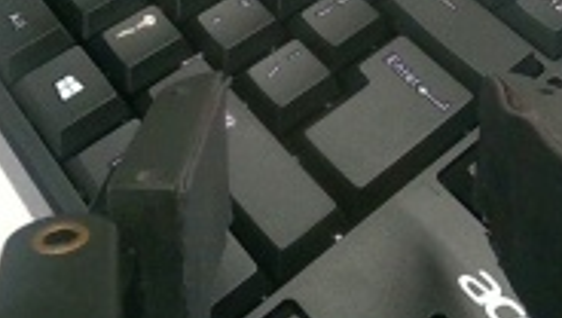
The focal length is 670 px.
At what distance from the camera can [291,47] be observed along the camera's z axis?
144mm

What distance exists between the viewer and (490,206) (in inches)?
3.88

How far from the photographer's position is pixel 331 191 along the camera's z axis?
0.437 ft

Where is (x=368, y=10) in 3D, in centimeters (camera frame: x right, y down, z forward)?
(2.0, -3.4, 14.8)

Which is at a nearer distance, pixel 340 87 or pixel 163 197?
pixel 163 197

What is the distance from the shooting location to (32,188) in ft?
0.488

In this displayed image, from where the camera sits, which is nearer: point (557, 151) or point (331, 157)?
point (557, 151)

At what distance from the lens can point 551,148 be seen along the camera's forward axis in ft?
0.253

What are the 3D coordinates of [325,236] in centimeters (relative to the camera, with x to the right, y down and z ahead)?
(0.8, 1.4, 12.8)

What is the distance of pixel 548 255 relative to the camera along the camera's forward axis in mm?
80

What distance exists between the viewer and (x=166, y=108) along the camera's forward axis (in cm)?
8.9

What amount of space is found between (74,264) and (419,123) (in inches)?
3.34

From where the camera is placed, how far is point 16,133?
0.462 ft

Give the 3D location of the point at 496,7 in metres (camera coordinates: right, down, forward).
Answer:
(0.051, -0.036, 0.153)

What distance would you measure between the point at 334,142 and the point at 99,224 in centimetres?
6.8

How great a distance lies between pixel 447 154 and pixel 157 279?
7.8 cm

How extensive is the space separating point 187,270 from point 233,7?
86 millimetres

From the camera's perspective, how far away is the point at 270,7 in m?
0.153

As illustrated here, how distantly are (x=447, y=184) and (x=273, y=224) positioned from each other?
35mm
